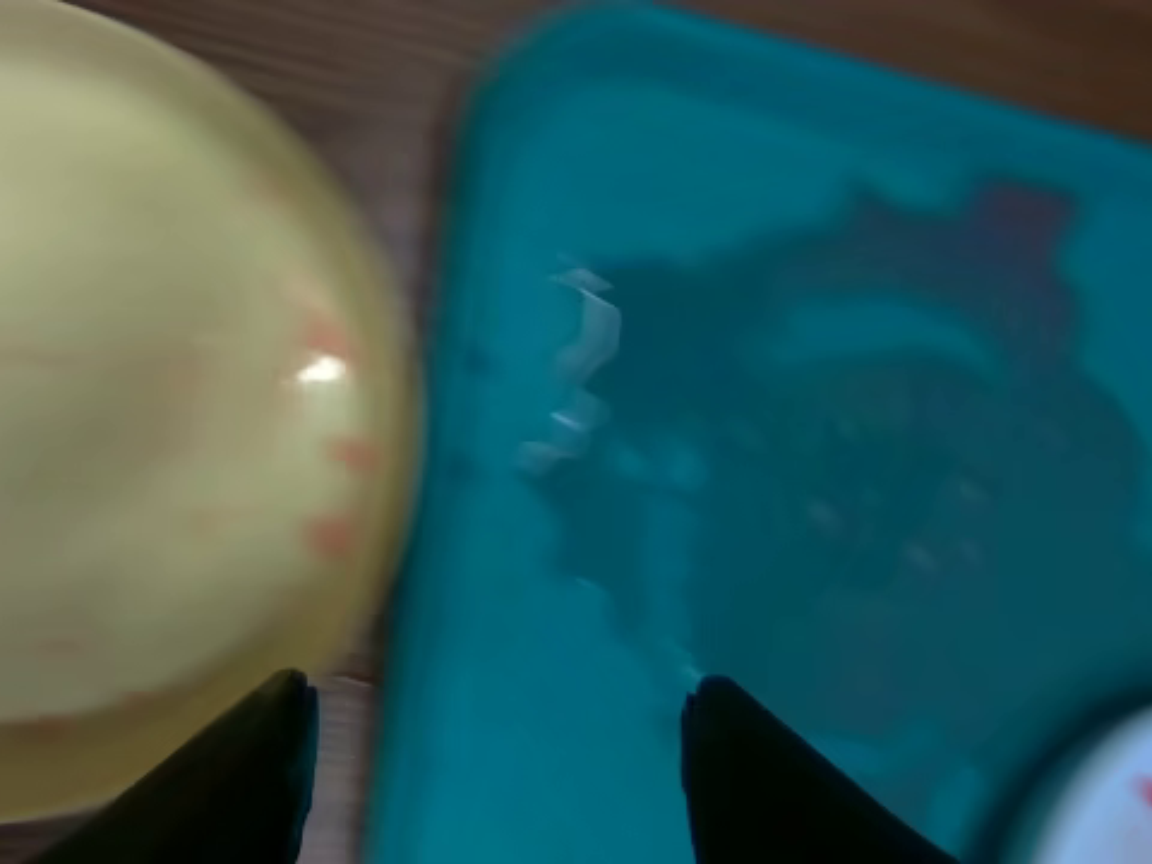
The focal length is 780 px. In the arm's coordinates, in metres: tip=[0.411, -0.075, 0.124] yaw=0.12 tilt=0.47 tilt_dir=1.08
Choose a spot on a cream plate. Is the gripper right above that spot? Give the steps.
Cream plate: at (18, 411)
Going straight down, the gripper lands at: (377, 524)
Error right in the image ~ -0.087 m
Error up in the image ~ 0.031 m
Image right, in the arm's axes = (cos(yaw), sin(yaw)) = (cos(0.12), sin(0.12)) = (0.993, 0.120)
Image up, in the arm's axes = (-sin(yaw), cos(yaw)) = (-0.120, 0.993)
Move = error right * image right + error up * image up = -0.087 * (0.993, 0.120) + 0.031 * (-0.120, 0.993) = (-0.090, 0.020) m
New position = tip + move = (0.411, -0.075) + (-0.090, 0.020) = (0.321, -0.055) m
Length of the move = sqrt((-0.090)**2 + 0.020**2) = 0.092 m
Lined up (within 0.02 m)? 0.092 >= 0.02, so no
